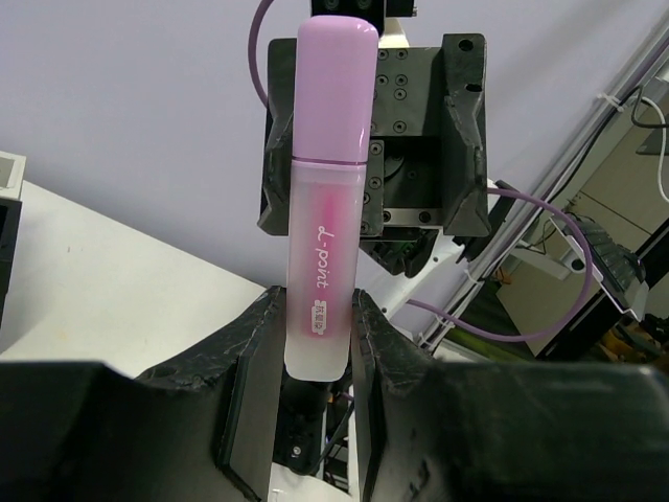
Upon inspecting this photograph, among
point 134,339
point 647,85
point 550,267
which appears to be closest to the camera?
point 134,339

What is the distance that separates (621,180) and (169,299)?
349.2 centimetres

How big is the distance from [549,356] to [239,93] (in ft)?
10.95

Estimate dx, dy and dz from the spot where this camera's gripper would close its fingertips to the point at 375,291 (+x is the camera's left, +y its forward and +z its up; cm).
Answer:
(-5.8, 36.4, -2.9)

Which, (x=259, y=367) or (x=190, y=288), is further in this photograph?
(x=190, y=288)

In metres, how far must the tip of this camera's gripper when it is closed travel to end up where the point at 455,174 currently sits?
0.07

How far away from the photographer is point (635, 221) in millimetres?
2847

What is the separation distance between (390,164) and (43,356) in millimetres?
449

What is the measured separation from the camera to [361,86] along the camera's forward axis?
119 millimetres

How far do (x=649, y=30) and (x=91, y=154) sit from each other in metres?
0.89

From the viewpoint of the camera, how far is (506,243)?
728mm

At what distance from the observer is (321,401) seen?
1.734 ft

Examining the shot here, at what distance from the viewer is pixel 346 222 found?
129mm

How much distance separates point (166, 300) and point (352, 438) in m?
0.33

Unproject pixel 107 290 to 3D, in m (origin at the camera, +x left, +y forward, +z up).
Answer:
(0.318, 0.571, -0.050)

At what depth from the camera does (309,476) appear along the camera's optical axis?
18.74 inches

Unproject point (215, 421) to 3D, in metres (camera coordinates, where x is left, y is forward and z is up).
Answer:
(0.018, 0.062, -0.025)

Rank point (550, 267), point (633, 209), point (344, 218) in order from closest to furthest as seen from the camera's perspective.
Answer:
point (344, 218) → point (550, 267) → point (633, 209)

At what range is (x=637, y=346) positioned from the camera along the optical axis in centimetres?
377.5

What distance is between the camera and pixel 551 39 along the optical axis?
23.42 inches

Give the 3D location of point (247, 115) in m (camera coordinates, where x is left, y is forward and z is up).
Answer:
(0.143, 0.670, 0.228)

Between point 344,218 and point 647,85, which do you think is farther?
point 647,85

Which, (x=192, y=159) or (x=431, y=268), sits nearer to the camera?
(x=431, y=268)

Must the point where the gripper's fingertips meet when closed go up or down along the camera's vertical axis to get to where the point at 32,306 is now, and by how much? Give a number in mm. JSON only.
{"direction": "down", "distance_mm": 46}

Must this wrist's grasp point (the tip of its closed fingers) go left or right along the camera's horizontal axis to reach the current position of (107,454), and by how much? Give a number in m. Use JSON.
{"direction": "left", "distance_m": 0.016}

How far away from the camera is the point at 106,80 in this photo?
2.134 ft

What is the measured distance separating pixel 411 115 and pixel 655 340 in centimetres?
459.0
